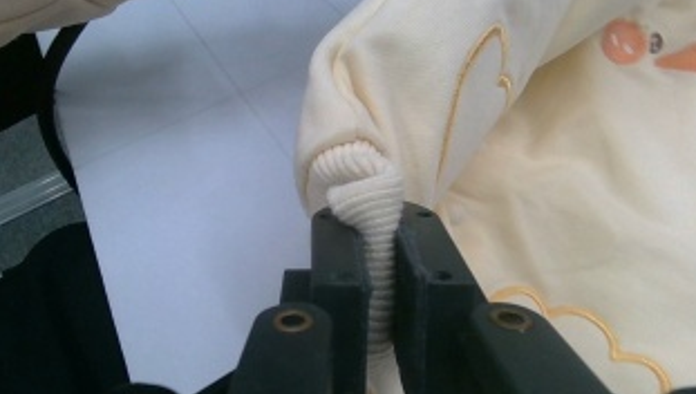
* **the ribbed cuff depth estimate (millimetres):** 97
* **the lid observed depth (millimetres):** Not in the image
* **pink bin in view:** No
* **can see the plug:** No
